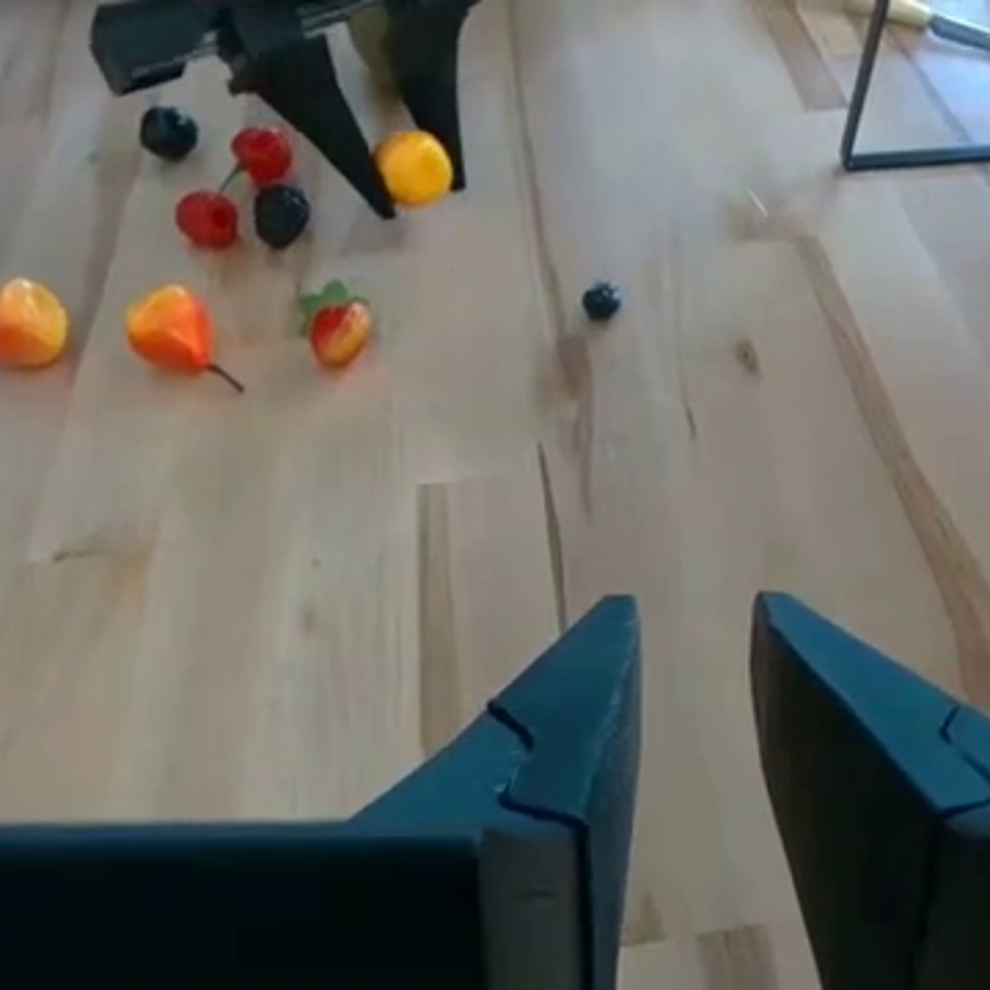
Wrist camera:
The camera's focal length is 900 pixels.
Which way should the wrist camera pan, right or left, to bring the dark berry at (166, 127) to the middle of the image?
Left
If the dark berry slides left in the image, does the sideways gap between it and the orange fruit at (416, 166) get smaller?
No
